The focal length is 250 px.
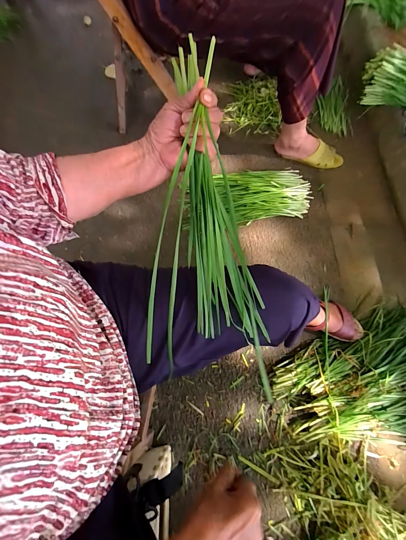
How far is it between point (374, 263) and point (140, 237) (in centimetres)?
79.7

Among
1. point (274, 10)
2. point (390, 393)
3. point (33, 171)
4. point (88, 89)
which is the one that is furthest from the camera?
point (88, 89)

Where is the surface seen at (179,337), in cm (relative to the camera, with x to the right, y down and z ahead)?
(-3.3, 9.6, 36.2)

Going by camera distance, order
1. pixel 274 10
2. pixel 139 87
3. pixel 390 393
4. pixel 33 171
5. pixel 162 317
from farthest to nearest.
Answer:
1. pixel 139 87
2. pixel 390 393
3. pixel 274 10
4. pixel 162 317
5. pixel 33 171

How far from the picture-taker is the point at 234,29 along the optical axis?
0.623 metres

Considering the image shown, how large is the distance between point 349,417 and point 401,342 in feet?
0.879

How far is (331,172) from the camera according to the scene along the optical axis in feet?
3.301

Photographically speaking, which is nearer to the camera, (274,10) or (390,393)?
(274,10)

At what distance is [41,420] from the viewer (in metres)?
0.204

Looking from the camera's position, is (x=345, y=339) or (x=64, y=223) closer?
(x=64, y=223)

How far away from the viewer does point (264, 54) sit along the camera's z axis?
0.720 metres

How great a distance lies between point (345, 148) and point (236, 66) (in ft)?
2.054

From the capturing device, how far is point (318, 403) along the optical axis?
634 millimetres

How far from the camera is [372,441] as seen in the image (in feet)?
2.169

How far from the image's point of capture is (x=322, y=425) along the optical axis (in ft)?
2.128

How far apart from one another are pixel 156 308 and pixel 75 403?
6.57 inches

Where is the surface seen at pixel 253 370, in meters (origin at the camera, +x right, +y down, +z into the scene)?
(0.142, 0.283, 0.710)

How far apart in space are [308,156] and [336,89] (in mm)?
533

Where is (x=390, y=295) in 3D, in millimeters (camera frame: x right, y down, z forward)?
(598, 83, 806)

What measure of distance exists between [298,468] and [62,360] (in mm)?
685

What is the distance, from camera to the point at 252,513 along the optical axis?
11.02 inches

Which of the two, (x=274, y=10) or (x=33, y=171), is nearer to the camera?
(x=33, y=171)

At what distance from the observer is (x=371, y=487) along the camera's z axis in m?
0.621
